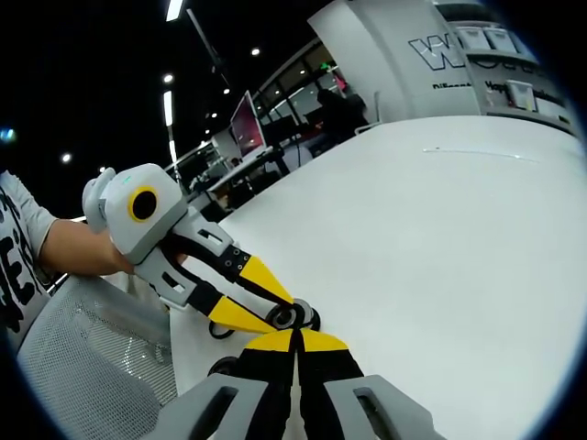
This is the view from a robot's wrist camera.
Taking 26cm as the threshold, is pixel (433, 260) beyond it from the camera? nope
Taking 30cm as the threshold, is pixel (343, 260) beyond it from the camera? nope
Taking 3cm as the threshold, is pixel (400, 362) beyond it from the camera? yep
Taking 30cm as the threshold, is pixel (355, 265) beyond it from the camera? nope
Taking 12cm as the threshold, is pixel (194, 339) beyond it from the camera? yep
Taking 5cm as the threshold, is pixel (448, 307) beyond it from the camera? yep
